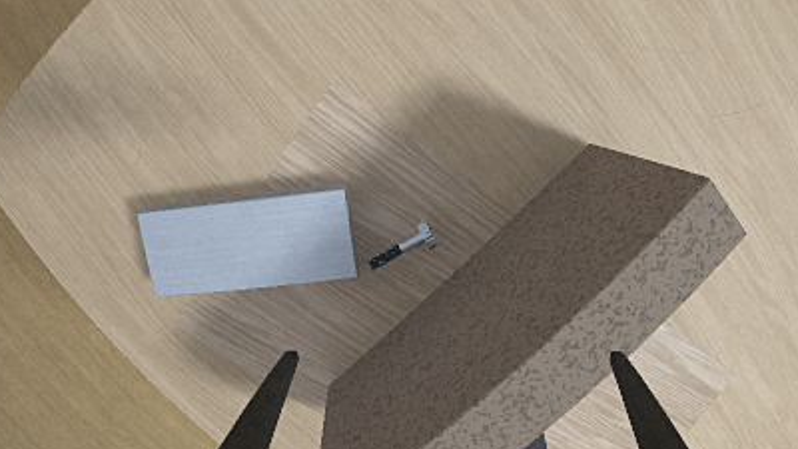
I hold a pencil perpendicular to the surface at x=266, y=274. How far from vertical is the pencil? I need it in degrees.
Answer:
0 degrees
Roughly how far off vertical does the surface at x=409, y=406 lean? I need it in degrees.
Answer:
0 degrees
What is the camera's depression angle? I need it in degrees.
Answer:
76 degrees
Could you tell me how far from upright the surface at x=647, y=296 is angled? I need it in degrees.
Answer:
90 degrees
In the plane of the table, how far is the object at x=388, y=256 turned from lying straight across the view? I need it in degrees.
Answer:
29 degrees
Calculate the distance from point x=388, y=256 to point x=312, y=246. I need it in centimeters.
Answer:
4.9 cm
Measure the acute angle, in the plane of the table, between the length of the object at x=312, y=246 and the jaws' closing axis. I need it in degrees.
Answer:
6 degrees
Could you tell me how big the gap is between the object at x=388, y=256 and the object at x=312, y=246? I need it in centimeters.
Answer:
0.6 cm
